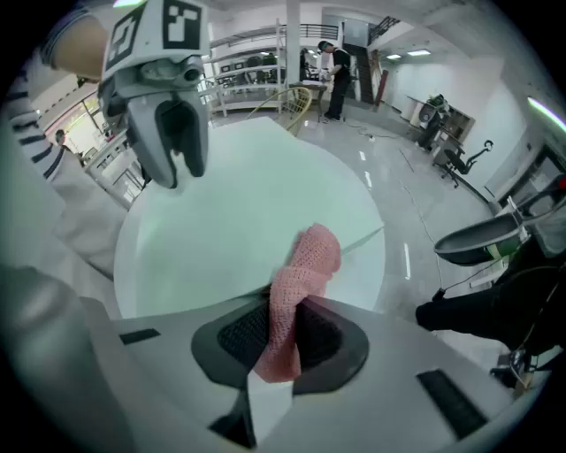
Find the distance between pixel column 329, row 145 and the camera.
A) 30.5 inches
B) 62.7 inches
B
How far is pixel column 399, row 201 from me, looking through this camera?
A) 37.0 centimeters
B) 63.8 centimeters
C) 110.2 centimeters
C
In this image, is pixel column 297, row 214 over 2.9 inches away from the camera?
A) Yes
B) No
A
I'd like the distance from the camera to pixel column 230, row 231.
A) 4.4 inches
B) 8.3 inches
A
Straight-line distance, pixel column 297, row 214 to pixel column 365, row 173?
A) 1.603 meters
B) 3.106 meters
A
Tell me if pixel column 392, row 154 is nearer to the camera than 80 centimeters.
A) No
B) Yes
A
